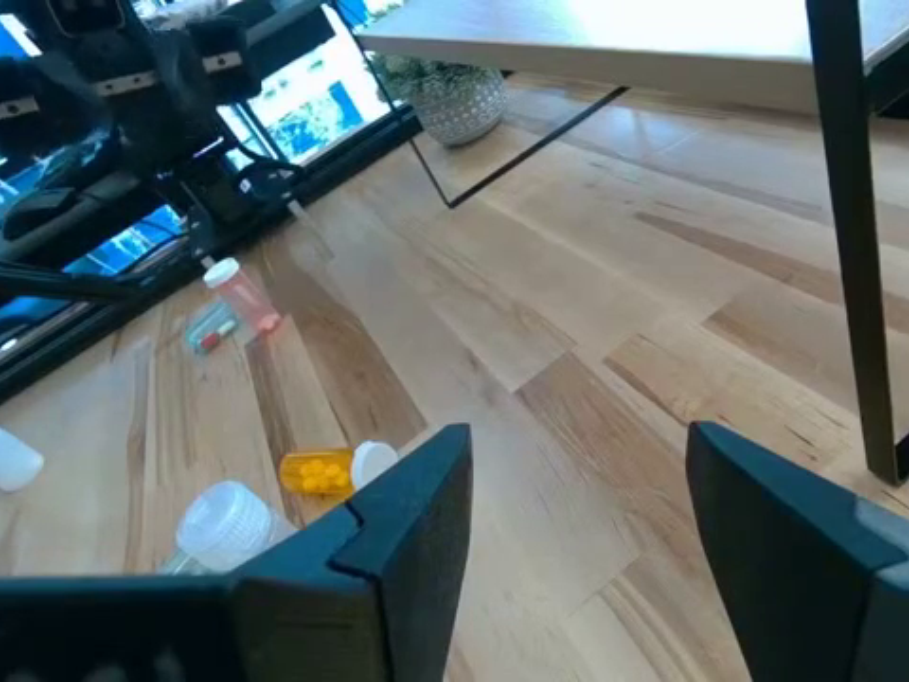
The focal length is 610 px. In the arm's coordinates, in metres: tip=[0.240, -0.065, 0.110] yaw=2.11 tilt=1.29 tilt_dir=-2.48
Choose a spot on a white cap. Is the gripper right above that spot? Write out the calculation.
White cap: pixel (374, 455)
Where the gripper would land: below the picture
Error right in the picture ≈ -0.135 m
Error up in the picture ≈ 0.123 m
Picture right, in the arm's axes = (cos(yaw), sin(yaw)) = (cos(2.11), sin(2.11)) = (-0.513, 0.858)
Picture up, in the arm's axes = (-sin(yaw), cos(yaw)) = (-0.858, -0.513)
Move = error right × picture right + error up × picture up = -0.135 × (-0.513, 0.858) + 0.123 × (-0.858, -0.513) = (-0.036, -0.179) m
Goal = tip + move = (0.240, -0.065) + (-0.036, -0.179) = (0.204, -0.244) m
Length of the move = √((-0.036)² + (-0.179)²) = 0.183 m
Lined up (within 0.02 m)? 0.183 ≥ 0.02, so no
